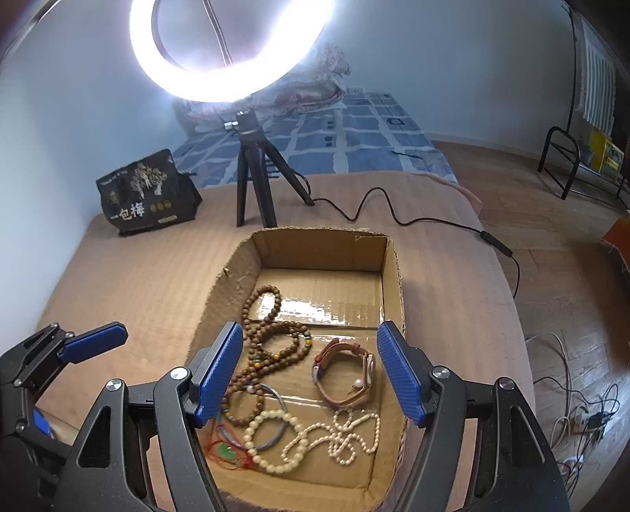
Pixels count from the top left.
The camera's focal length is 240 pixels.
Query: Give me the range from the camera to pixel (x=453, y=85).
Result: Approximately 0.980 m
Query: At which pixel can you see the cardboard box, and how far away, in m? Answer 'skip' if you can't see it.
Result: (x=315, y=245), 0.278 m
